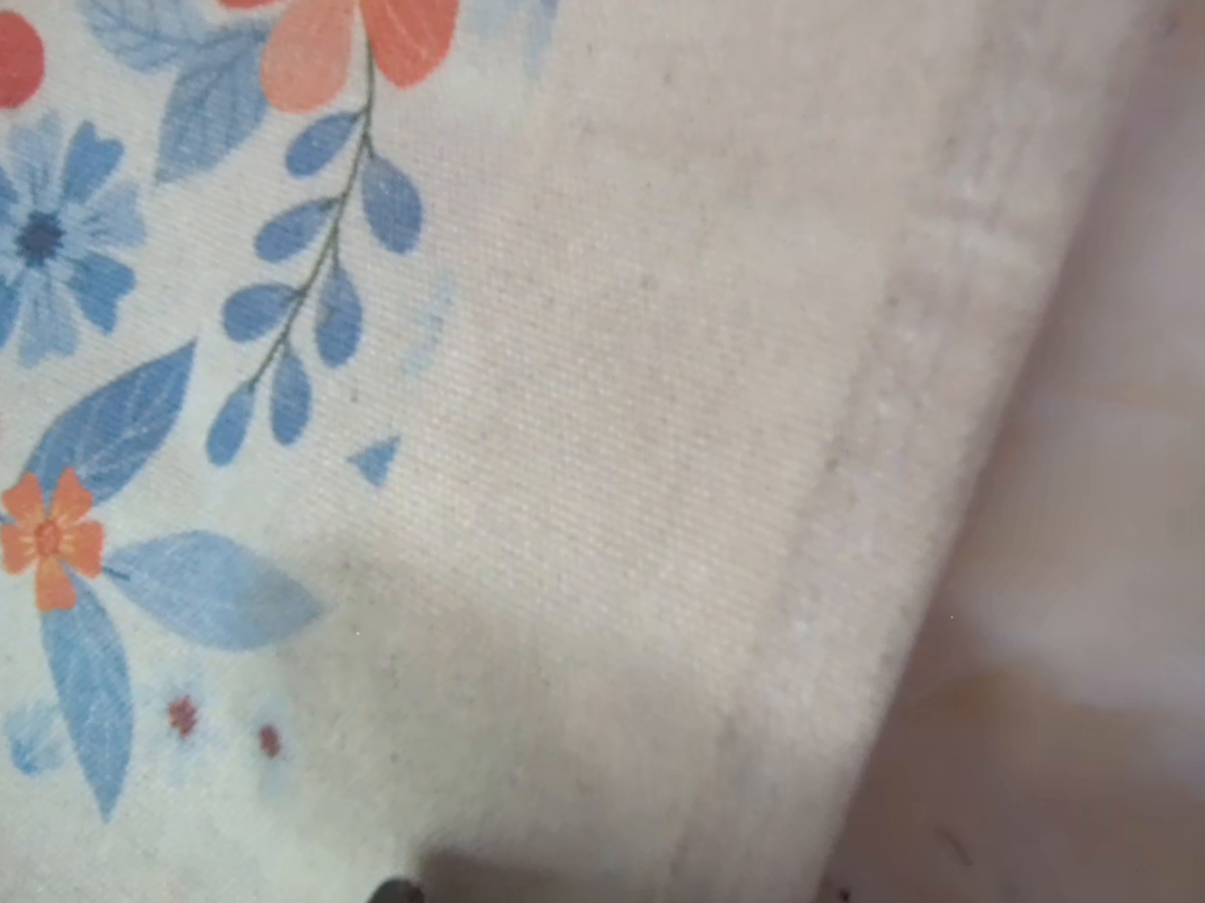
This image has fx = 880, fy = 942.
(1) how far away is the leaf near x=193, y=577 from the camera in this shot
[cm]
Solution: 11.1 cm.
(2) What's the z-distance of the cloth near x=246, y=397 from the camera in cm?
Solution: 11.0 cm.
(3) Planning a pinch grasp on the leaf near x=193, y=577: how wide is it in cm?
Solution: 1.4 cm.
(4) Could you tell me how far apart the leaf near x=193, y=577 and the cloth near x=246, y=397 really are in cm?
Solution: 2.2 cm.
